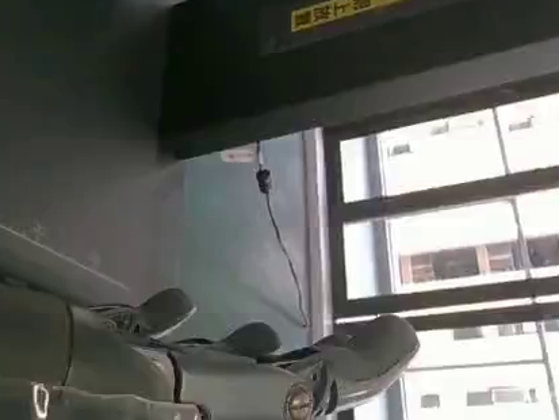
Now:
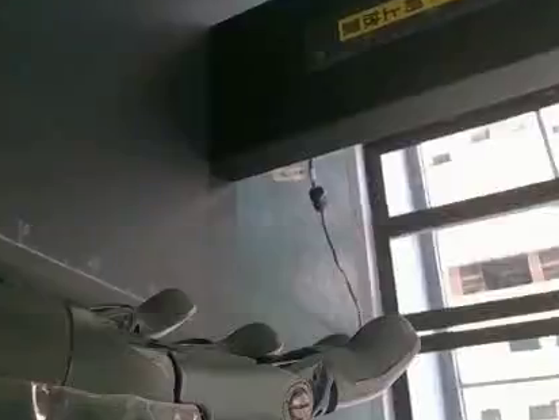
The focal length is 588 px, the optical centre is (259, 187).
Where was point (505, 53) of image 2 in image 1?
[442, 55]
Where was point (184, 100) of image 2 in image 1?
[139, 78]
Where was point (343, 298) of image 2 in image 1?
[284, 278]
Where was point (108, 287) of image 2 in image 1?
[51, 255]
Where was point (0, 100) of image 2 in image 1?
out of view
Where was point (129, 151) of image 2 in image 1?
[79, 124]
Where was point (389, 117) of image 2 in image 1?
[337, 107]
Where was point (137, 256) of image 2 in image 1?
[81, 227]
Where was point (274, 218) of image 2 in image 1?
[222, 198]
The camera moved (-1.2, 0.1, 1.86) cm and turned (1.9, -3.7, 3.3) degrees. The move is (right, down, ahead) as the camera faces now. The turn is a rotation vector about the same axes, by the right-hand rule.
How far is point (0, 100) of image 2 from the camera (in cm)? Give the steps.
Same point in image 1: out of view, so can't triangulate
Depth by eye ≈ 27.8 cm
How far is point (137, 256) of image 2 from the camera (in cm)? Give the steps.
Same point in image 1: (81, 227)
Lens distortion: small
Without the rotation = (81, 227) rotated by (-1.9, 3.7, -3.3) degrees = (124, 255)
Shift in x = 124 − 137 = -13 px
Pixels from centre = 124 − 259 = -135 px
Depth = (focal length × move right − pixels from centre × move ahead) / shift = (588 × (-1.2) − (-135) × 1.86) / (-13) = (-705.6 − (-251.1)) / (-13) = -454.5 / (-13) = 35.0 cm
